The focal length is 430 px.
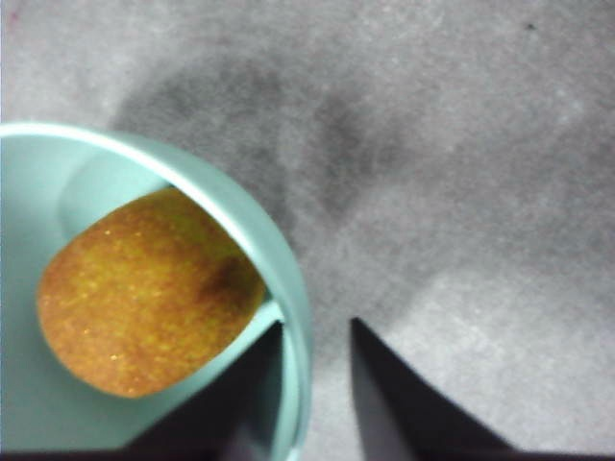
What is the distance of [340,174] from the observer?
140 millimetres

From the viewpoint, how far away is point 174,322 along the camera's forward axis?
0.381ft

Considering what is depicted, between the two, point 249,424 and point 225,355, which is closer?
point 249,424

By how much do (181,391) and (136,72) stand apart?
11.6cm

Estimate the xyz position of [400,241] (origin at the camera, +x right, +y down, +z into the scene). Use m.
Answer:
(0.028, 0.004, 0.143)

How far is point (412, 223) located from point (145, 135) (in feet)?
0.314

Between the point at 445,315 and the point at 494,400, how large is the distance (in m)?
0.037

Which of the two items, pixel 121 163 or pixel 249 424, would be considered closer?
pixel 249 424

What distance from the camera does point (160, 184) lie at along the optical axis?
0.494ft

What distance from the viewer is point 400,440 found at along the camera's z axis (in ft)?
0.239

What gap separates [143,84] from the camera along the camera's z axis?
14.5 centimetres

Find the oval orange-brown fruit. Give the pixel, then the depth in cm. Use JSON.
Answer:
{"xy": [143, 292], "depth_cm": 11.4}

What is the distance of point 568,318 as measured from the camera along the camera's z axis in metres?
0.139

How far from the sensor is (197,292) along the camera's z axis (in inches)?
4.56

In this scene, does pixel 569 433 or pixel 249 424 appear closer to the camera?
pixel 249 424

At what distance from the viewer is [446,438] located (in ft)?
0.225

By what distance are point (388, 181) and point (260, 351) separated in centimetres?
6.7

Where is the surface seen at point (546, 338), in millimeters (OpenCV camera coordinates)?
(76, 36, 143)
